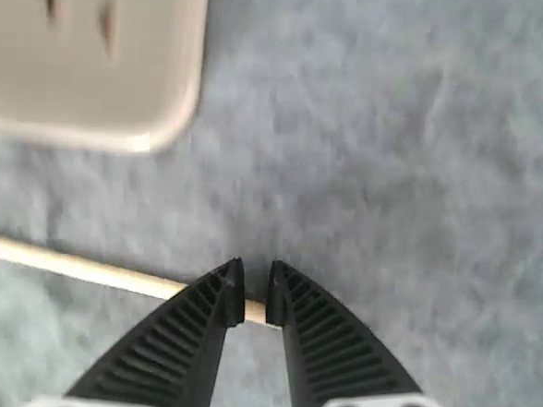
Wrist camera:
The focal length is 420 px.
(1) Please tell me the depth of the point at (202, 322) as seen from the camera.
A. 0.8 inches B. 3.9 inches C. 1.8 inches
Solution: B
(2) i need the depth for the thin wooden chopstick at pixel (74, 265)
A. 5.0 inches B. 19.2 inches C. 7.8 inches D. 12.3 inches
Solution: A
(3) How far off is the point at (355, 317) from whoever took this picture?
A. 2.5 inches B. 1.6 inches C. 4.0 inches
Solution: C
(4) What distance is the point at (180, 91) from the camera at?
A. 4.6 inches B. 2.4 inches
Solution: A
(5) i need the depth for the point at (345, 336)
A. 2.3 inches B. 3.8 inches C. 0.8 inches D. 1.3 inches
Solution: B
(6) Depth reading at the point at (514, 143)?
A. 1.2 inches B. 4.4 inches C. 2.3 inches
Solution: B
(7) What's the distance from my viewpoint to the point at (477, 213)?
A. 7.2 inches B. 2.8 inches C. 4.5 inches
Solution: C
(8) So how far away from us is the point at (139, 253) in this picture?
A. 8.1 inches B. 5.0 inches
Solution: B
